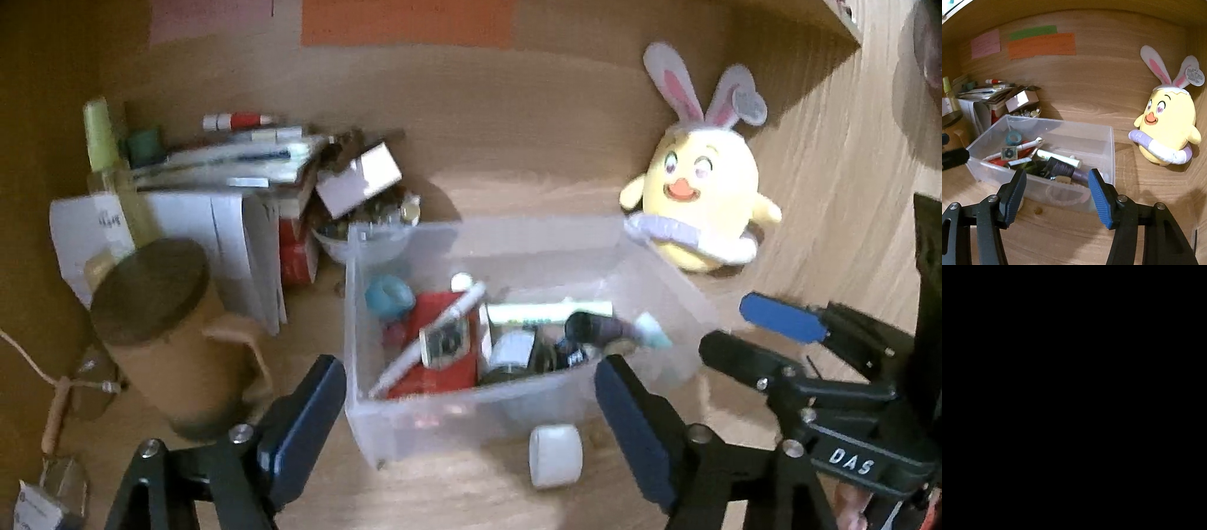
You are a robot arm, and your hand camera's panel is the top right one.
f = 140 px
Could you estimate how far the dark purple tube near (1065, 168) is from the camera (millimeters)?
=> 219 mm.
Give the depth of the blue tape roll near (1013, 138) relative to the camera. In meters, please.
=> 0.316 m.
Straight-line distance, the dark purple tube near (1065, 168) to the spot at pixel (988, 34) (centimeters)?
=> 47.9 cm.
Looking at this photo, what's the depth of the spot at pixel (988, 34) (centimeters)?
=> 30.3 cm.
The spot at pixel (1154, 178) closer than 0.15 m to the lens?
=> No.
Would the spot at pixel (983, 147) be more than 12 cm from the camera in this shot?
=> Yes.
